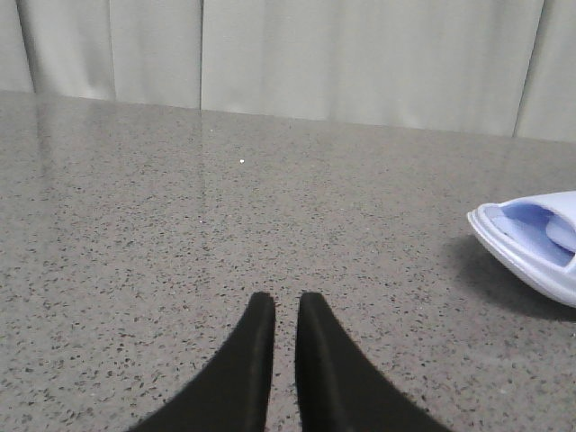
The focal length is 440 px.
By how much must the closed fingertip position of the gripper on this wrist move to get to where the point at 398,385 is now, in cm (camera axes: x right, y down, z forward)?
(5.0, 5.2, 8.7)

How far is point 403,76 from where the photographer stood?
59.6 cm

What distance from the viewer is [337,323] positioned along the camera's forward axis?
96 millimetres

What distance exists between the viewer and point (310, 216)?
0.351 m

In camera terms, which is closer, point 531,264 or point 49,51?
point 531,264

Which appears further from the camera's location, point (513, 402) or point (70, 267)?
point (70, 267)

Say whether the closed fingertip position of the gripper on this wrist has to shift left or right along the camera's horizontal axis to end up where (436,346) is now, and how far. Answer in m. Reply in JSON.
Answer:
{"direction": "right", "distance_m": 0.076}

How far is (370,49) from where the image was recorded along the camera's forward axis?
0.586 m

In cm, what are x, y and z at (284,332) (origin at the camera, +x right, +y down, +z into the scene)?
(-0.2, 6.9, 22.9)

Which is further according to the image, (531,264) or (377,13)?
(377,13)

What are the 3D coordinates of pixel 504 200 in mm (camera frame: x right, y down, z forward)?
(199, 2, 411)

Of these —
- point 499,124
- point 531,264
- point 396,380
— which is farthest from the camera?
point 499,124

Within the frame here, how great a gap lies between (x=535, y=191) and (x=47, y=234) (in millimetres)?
424

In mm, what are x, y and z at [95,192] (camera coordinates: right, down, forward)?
(-156, -5, 360)

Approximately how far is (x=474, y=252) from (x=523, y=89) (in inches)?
14.58

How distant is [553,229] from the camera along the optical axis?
0.291 metres

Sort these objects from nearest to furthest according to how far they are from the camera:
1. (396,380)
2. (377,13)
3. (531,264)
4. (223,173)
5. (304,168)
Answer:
(396,380), (531,264), (223,173), (304,168), (377,13)

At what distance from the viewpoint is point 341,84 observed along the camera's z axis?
1.988ft

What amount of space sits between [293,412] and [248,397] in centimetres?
13.2

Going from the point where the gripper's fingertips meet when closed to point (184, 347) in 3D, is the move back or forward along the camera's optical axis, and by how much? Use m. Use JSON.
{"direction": "forward", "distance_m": 0.097}

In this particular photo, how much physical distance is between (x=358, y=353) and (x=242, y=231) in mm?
240

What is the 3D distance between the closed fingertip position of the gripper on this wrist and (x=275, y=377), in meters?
0.098

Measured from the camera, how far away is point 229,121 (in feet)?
1.892

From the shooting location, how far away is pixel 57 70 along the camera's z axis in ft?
2.002

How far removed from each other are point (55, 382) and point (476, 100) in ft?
1.903

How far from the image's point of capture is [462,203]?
0.396m

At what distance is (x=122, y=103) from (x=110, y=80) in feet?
0.113
